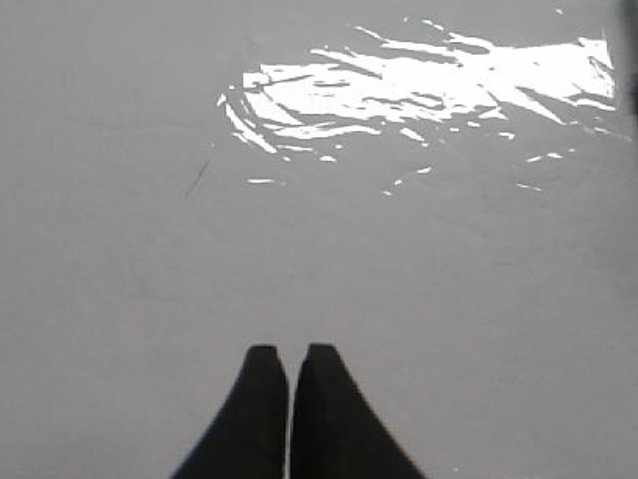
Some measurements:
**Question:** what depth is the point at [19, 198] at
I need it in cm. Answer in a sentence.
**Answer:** The camera is separated from the point at [19, 198] by 28.2 cm.

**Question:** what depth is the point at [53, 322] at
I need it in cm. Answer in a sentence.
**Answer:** The camera is separated from the point at [53, 322] by 27.0 cm.

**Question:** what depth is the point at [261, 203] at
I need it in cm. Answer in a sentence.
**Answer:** The camera is separated from the point at [261, 203] by 29.2 cm.

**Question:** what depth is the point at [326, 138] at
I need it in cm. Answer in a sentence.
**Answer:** The camera is separated from the point at [326, 138] by 30.4 cm.

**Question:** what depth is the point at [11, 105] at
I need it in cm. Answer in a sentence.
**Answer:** The camera is separated from the point at [11, 105] by 29.4 cm.

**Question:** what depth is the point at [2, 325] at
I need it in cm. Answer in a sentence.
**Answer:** The camera is separated from the point at [2, 325] by 26.8 cm.

